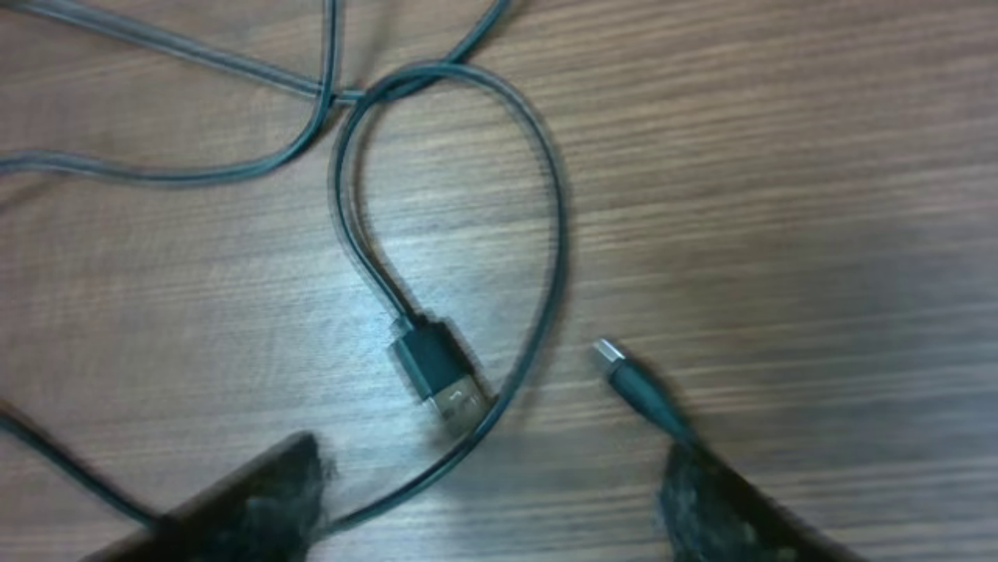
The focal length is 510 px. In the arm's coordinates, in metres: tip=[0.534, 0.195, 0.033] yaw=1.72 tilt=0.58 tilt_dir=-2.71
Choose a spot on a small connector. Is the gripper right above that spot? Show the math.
Small connector: pixel (434, 359)
Spot straight below the gripper: (523, 424)
Gap right in the picture ≈ -0.022 m
Gap up in the picture ≈ 0.017 m
Picture right, in the arm's axes = (cos(yaw), sin(yaw)) = (cos(1.72), sin(1.72)) = (-0.149, 0.989)
Picture up, in the arm's axes = (-sin(yaw), cos(yaw)) = (-0.989, -0.149)
Move = gap right × picture right + gap up × picture up = -0.022 × (-0.149, 0.989) + 0.017 × (-0.989, -0.149) = (-0.014, -0.024) m
Target = tip + move = (0.534, 0.195) + (-0.014, -0.024) = (0.520, 0.171) m
Distance to move = √((-0.014)² + (-0.024)²) = 0.028 m
Lined up (within 0.02 m)? 0.028 ≥ 0.02, so no
